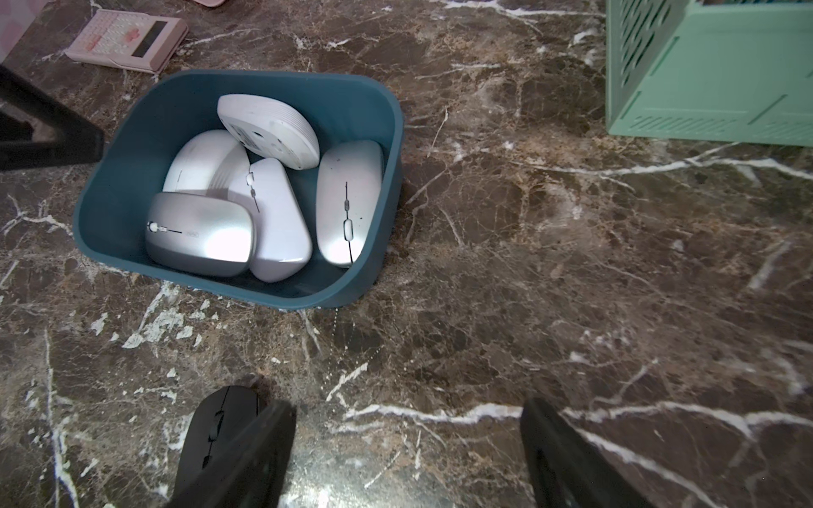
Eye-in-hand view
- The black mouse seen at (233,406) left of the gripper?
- Yes.
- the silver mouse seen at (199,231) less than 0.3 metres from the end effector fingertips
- Yes.
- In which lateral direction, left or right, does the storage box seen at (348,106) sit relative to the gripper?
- Looks like left.
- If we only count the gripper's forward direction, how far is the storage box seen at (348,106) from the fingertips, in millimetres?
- About 195 millimetres, forward only.
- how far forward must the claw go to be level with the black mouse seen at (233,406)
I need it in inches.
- Approximately 2.8 inches.
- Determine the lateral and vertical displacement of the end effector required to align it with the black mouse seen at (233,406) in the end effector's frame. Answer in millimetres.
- Go 121 millimetres to the left and 90 millimetres down.
